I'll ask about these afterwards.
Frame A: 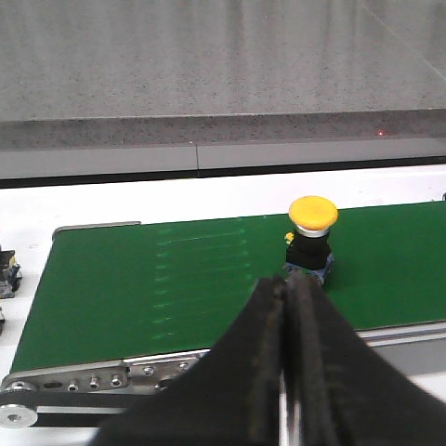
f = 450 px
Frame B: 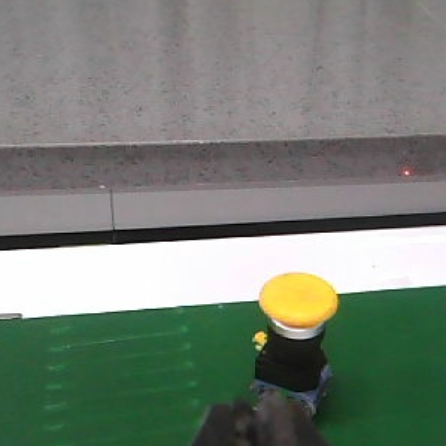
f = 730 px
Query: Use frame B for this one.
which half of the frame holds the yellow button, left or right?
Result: Right.
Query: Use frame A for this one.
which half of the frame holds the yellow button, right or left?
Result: Right.
